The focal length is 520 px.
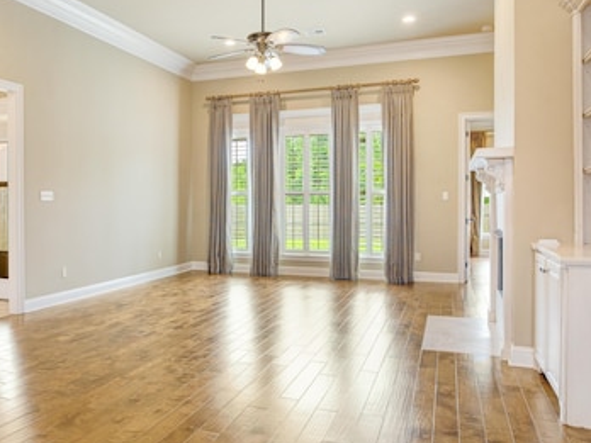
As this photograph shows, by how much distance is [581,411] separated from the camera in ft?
9.70

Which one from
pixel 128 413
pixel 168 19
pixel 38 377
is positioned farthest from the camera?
pixel 168 19

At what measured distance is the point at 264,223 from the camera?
27.8 feet

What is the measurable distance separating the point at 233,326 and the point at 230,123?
4.56 metres

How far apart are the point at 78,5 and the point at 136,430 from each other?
510 centimetres

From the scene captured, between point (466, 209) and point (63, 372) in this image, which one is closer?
point (63, 372)

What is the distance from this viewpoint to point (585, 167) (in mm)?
3658

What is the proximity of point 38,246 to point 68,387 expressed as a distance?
9.28 feet

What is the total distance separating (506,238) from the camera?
13.5 ft

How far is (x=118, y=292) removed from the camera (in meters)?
6.75

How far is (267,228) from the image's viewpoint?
8464mm

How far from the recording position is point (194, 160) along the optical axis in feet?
29.6

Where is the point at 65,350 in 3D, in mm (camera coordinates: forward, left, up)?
(4106, 1872, -1044)

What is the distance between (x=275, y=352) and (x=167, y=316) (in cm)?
170

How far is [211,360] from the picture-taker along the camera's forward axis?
395 cm

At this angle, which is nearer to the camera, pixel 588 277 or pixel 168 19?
pixel 588 277

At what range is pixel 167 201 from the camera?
8.36 meters

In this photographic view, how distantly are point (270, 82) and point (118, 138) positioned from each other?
9.28 ft

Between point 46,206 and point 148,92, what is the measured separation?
2737 mm

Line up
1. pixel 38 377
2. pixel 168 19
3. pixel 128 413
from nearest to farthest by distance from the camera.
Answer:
pixel 128 413
pixel 38 377
pixel 168 19

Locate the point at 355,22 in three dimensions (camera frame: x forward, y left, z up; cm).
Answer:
(691, -77, 262)

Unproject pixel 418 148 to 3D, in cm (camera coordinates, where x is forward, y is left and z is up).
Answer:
(801, -181, 110)

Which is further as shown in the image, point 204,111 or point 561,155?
point 204,111
